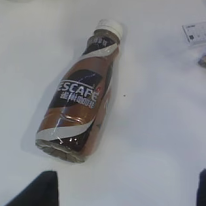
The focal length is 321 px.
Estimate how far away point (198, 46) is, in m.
0.411
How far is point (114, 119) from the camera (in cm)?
37.1
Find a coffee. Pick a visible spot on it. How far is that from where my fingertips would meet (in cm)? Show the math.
Where the fingertips would meet: pixel (128, 192), depth ~ 12.0 cm
Coffee: pixel (80, 93), depth ~ 31.9 cm
Forward = object depth - fingertip depth = 31.9 - 12.0 = 19.9 cm
Right of the fingertips ~ -4.4 cm
Down from the fingertips ~ -4.7 cm
Total distance = sqrt(forward**2 + right**2 + down**2) = sqrt(19.9**2 + (-4.4)**2 + (-4.7)**2) = 20.9 cm
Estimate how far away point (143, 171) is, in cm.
35.1
